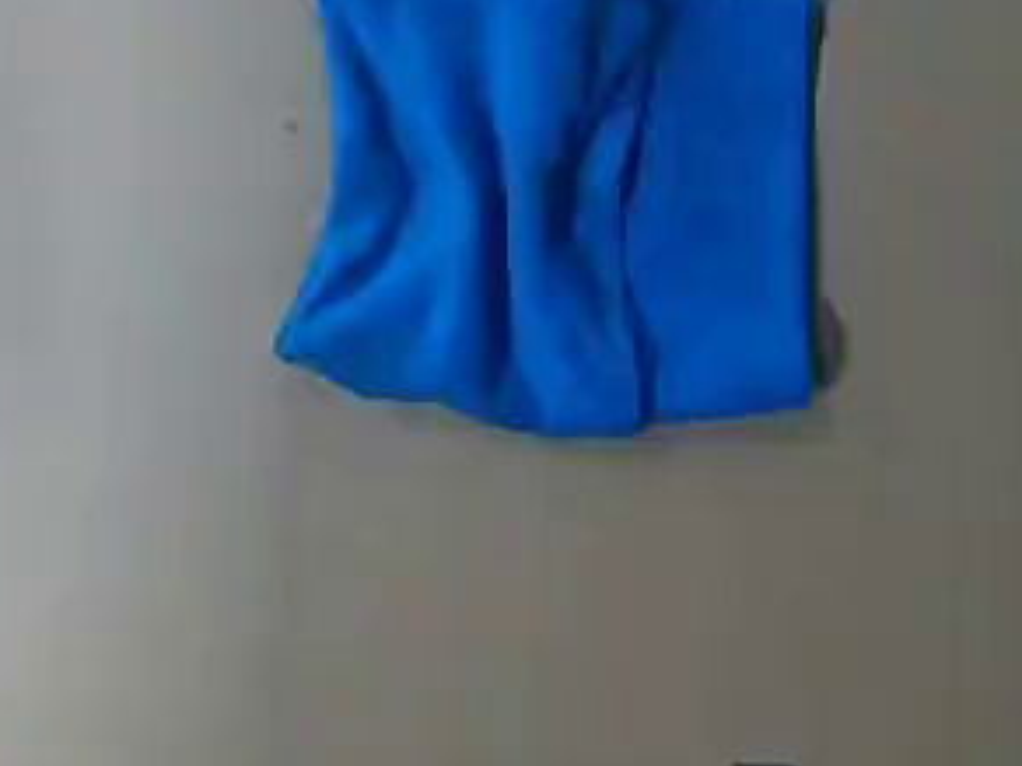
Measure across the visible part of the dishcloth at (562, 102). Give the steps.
Physical size: about 14.3 cm
Endpoints: (326, 96), (813, 110)
Apparent size = sqrt((813 - 326)^2 + (110 - 96)^2) = 487 px
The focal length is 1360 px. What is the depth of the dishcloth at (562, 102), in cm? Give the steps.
Distance from the camera = focal length * physical size / apparent size = 1360 * 14.3 / 487 = 39.9 cm
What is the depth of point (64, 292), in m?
0.429
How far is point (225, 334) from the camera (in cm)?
43.0
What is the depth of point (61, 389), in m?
0.437
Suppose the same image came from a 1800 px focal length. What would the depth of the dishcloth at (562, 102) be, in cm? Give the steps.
Distance from the camera = focal length * physical size / apparent size = 1800 * 14.3 / 487 = 52.9 cm
